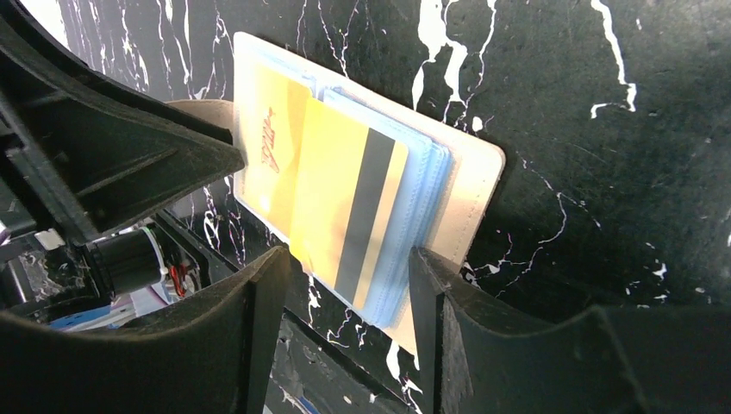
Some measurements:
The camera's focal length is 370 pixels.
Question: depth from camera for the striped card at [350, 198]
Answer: around 16.3 cm

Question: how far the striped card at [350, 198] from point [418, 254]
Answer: around 4.6 cm

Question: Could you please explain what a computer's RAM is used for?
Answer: RAM temporarily holds the data and programs that the computer is currently using.

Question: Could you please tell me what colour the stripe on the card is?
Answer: The stripe on the card is black.

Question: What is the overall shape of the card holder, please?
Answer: A rectangle with rounded corners

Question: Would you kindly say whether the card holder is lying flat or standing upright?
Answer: The card holder is lying flat on the surface.

